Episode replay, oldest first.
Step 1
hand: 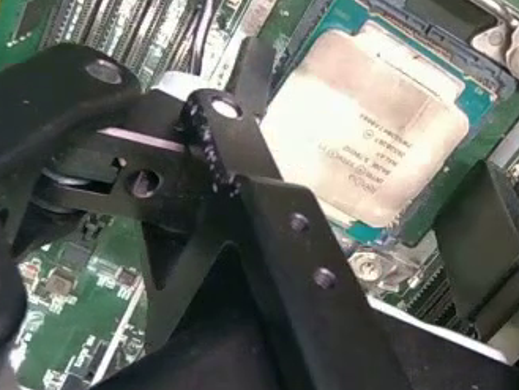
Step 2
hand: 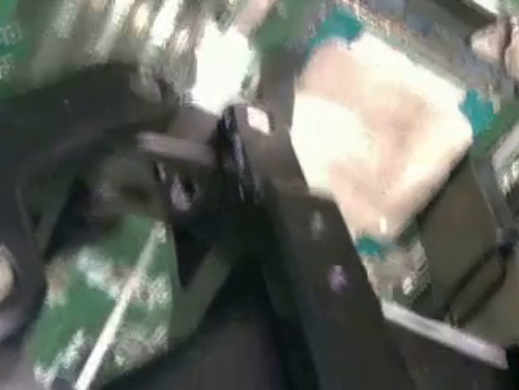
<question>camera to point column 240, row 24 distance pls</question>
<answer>14.5 centimetres.</answer>
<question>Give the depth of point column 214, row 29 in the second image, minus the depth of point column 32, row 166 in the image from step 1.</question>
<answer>6.0 centimetres.</answer>
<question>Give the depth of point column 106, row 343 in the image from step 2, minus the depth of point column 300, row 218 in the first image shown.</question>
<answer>11.8 centimetres.</answer>
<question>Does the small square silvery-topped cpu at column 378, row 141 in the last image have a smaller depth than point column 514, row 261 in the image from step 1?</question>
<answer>No.</answer>
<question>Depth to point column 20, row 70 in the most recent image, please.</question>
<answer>15.4 centimetres.</answer>
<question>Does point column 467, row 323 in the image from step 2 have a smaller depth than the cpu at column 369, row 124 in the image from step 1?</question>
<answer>Yes.</answer>
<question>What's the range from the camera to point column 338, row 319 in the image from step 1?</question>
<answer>7.5 centimetres.</answer>
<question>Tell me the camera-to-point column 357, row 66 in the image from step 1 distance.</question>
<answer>14.1 centimetres.</answer>
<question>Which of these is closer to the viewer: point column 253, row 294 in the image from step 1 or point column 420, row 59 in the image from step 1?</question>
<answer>Point column 253, row 294 in the image from step 1.</answer>
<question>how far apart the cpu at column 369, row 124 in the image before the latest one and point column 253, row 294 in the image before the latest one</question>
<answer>7.7 centimetres.</answer>
